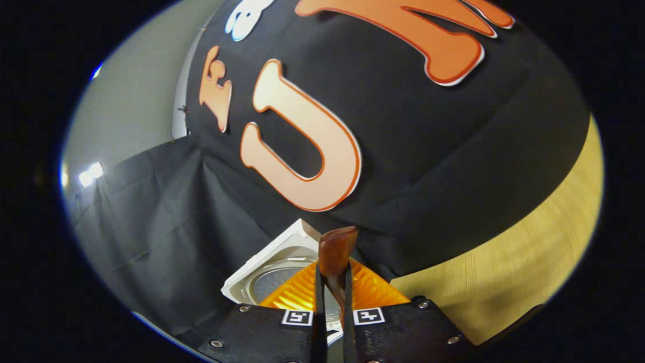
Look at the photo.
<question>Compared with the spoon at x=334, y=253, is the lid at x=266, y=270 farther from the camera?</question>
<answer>Yes</answer>
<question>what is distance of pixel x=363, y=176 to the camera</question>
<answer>The depth is 31.1 cm.</answer>
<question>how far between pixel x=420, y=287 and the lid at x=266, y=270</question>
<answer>It's about 43.7 cm.</answer>
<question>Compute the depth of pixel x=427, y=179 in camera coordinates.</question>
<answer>About 25.9 cm.</answer>
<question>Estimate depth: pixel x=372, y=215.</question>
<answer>Pixel x=372, y=215 sits about 36.1 cm away.</answer>
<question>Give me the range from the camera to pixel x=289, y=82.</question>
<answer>Somewhere near 27.4 cm.</answer>
